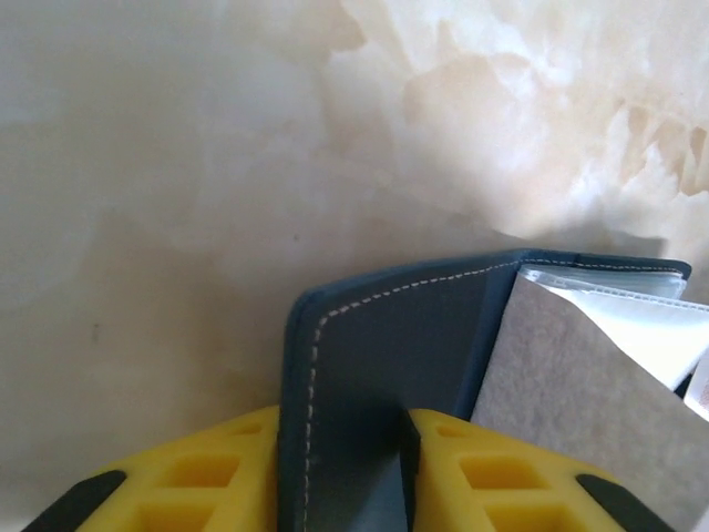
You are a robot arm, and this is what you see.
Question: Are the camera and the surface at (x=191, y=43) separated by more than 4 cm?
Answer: Yes.

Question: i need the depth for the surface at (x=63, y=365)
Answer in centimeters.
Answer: About 7.3 cm from the camera.

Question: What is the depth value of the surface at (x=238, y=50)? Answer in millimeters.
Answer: The depth is 68 mm.

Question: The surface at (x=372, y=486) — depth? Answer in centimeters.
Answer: About 9.5 cm from the camera.

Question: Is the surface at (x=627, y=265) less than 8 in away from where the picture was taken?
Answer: Yes.

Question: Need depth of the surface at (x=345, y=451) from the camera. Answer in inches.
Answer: About 3.3 in.

